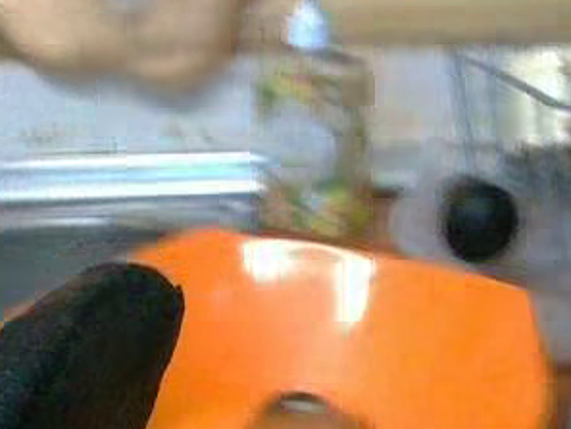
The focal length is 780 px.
If I'm looking through this camera, how far away is the point at (491,343)?
Answer: 28.1 cm
From where the camera sits, does the point at (74,424) lie nearer than the point at (20,106)?
Answer: yes
When you look at this photo, can you tell me which of the two, the point at (218,220) or the point at (50,345), is positioned farther away from the camera that took it?
Answer: the point at (218,220)
